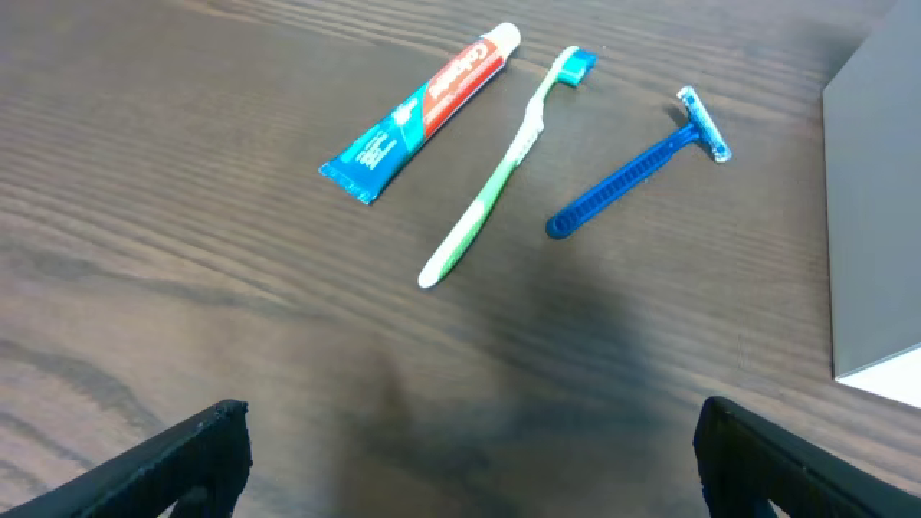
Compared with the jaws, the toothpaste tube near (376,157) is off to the left.
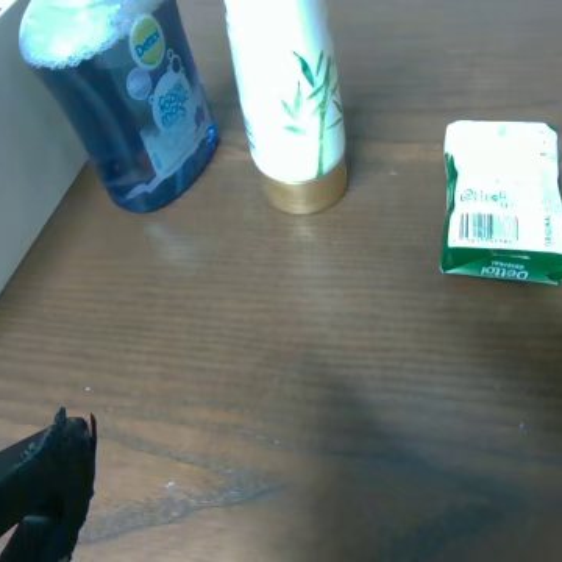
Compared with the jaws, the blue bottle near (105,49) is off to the left.
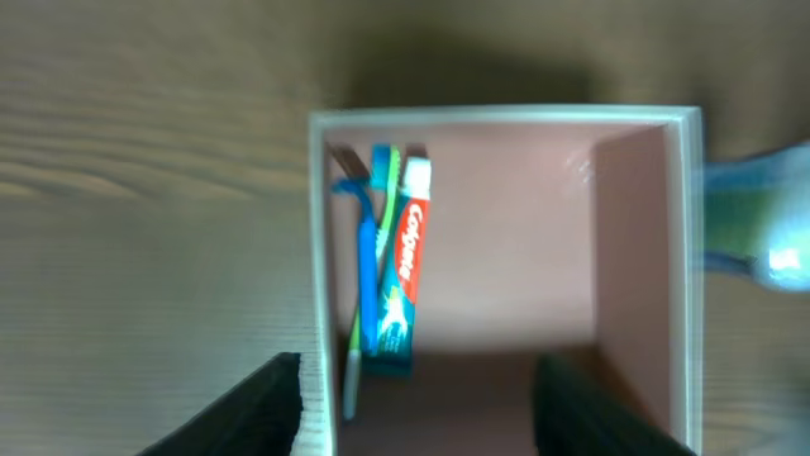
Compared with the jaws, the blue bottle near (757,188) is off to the right.
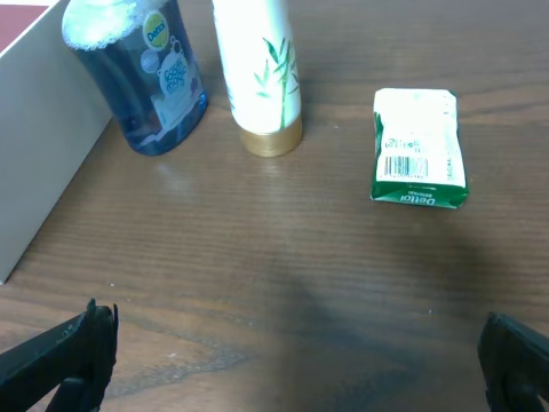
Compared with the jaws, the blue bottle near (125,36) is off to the left.
